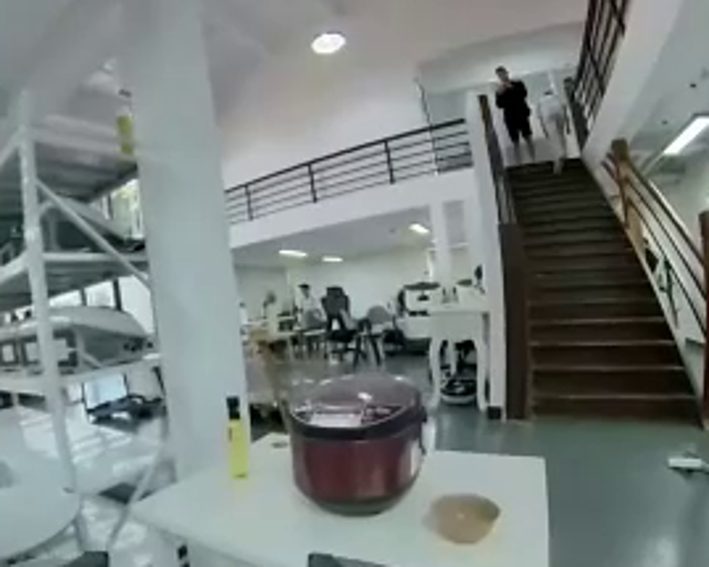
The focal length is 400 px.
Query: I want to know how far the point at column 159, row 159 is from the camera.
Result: 1.33 m.
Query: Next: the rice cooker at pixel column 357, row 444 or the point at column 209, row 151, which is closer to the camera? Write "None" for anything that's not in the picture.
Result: The rice cooker at pixel column 357, row 444.
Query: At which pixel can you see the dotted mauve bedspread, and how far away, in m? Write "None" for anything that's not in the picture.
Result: None
